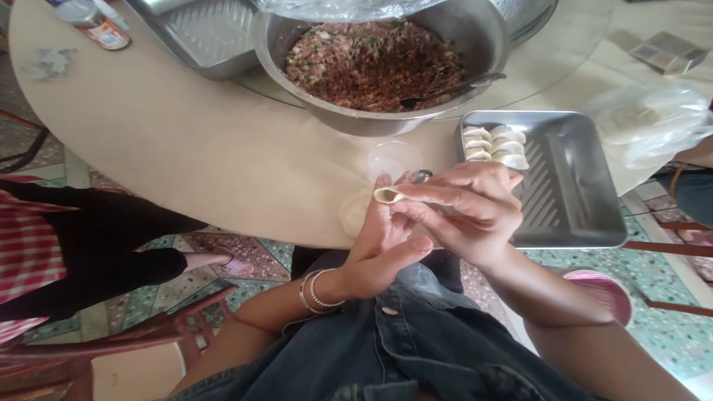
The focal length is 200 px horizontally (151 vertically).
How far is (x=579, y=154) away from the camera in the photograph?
1.005 feet

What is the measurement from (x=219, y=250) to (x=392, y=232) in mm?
1132

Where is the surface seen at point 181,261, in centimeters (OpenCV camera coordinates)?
(-57.6, 26.5, 65.4)

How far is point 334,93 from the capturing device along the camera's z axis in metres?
0.266

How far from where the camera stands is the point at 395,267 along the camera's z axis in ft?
0.471

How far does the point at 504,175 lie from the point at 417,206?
0.071 metres

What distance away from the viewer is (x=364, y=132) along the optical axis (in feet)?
0.912

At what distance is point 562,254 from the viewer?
112.8 centimetres

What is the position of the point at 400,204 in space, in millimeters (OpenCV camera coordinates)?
(33, 4, 154)

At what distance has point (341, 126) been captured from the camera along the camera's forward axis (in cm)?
27.0

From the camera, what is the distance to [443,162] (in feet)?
1.066

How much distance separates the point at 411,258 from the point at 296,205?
198 mm

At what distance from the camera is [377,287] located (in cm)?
14.6

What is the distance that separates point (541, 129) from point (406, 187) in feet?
1.167

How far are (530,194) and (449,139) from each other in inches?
6.55

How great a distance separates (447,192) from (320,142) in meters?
0.239

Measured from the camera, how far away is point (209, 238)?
103.2 centimetres

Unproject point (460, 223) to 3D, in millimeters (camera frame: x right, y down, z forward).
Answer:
(78, 23, 153)
